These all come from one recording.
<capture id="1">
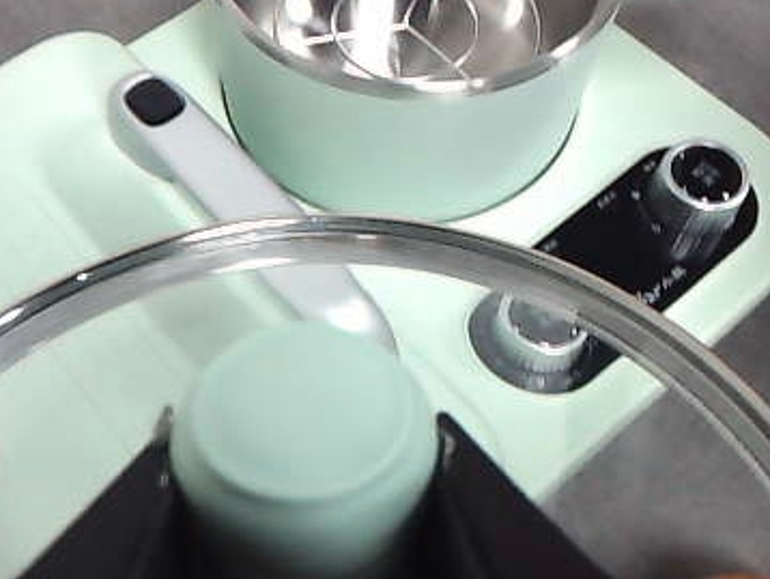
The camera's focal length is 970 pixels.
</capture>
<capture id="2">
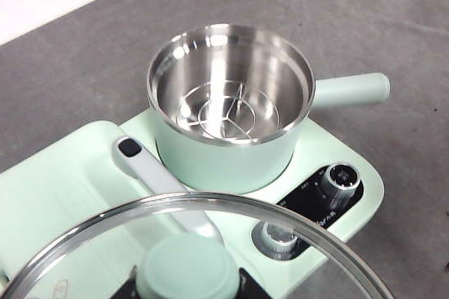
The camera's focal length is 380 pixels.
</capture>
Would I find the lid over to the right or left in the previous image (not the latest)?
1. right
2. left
1.
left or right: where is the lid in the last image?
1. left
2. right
2.
